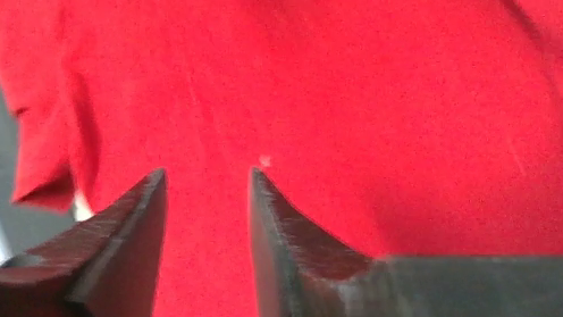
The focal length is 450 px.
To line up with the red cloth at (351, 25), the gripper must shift right.
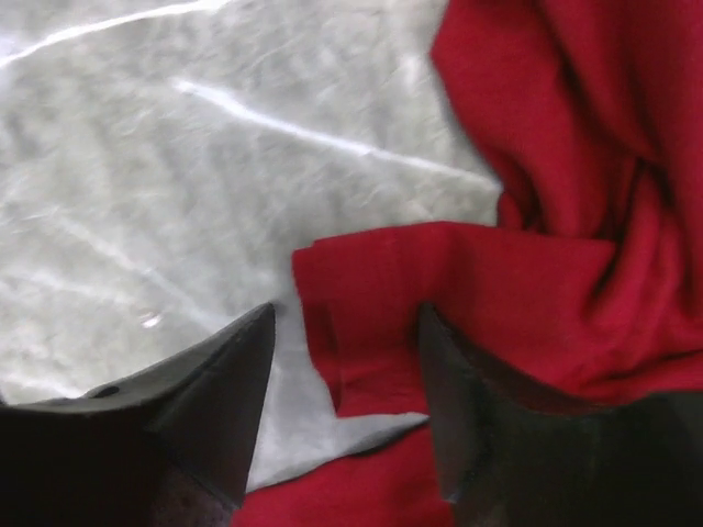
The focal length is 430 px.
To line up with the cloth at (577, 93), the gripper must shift right.
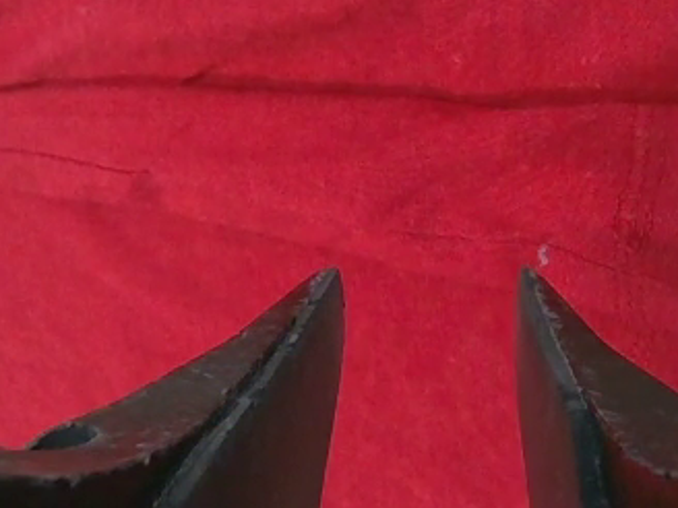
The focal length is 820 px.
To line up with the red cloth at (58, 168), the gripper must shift left.
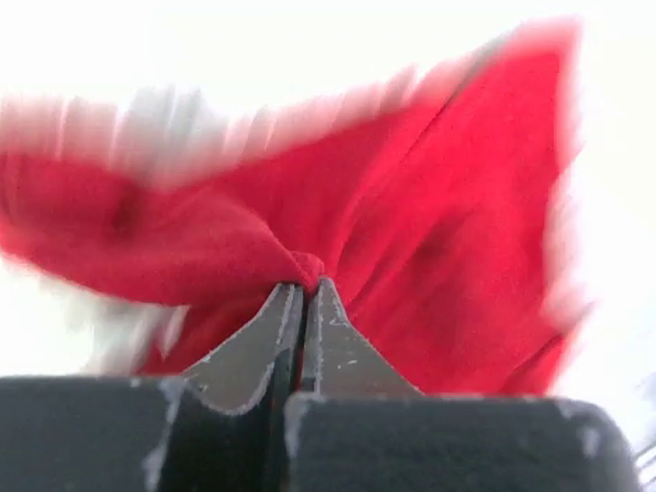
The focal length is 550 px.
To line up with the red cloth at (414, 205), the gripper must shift right.
